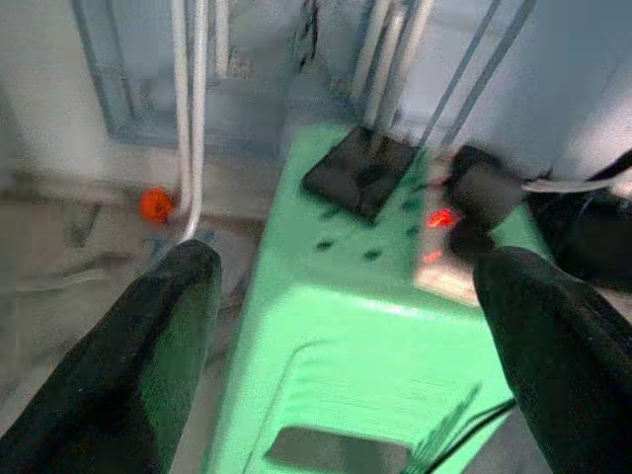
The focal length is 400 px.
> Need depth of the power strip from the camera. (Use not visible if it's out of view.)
Somewhere near 33.1 centimetres.
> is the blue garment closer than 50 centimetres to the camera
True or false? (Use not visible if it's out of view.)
not visible
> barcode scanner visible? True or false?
false
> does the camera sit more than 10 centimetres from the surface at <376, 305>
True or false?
true
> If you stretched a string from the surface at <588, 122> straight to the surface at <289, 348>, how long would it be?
~90.9 centimetres
